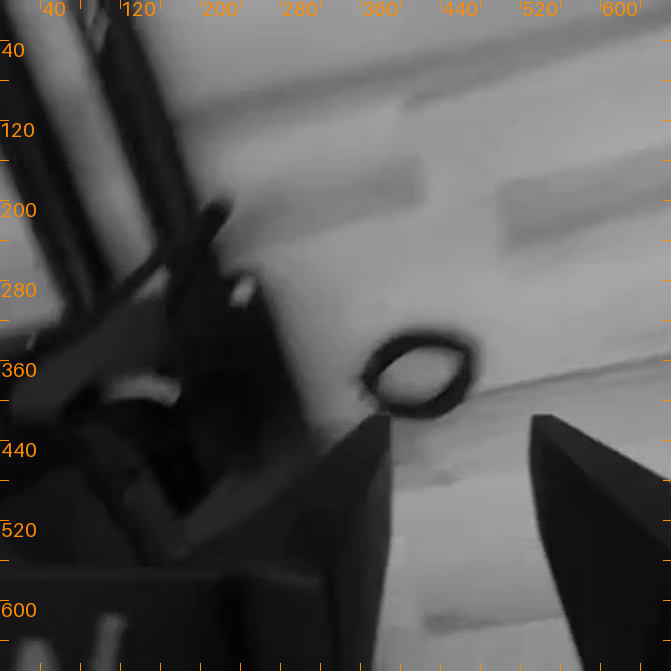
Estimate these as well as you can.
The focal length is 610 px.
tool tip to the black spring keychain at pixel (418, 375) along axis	18 cm
